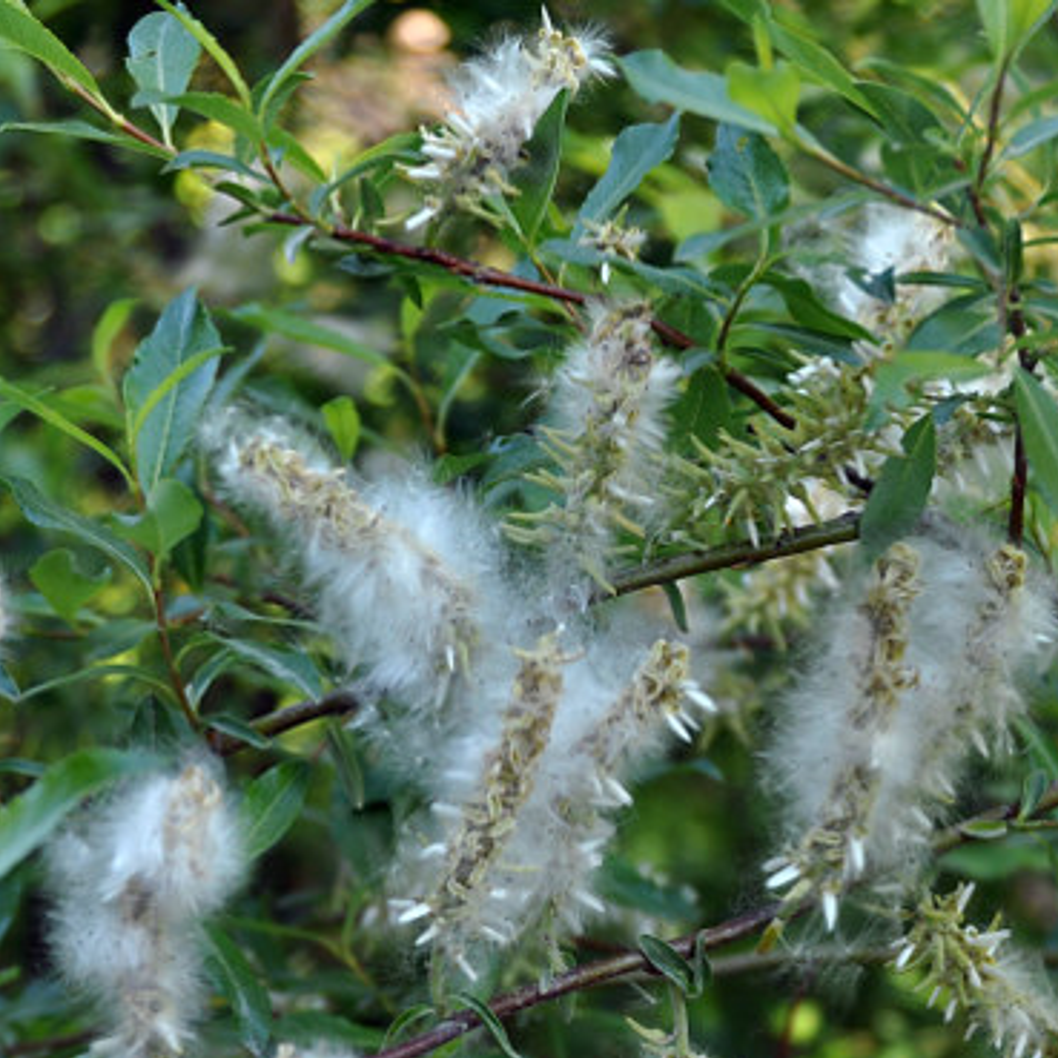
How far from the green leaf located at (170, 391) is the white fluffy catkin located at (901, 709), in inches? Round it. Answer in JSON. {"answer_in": 4}
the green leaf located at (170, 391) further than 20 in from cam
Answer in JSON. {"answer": false}
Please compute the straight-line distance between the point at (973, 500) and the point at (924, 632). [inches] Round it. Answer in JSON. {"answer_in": 1}
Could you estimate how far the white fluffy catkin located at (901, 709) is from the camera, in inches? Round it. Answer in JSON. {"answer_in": 15}
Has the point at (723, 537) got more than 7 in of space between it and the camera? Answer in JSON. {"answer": true}
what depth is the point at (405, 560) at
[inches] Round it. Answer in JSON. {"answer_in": 15}
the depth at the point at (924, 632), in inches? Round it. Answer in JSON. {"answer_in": 15}
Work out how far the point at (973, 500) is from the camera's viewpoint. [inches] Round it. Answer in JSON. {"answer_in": 16}
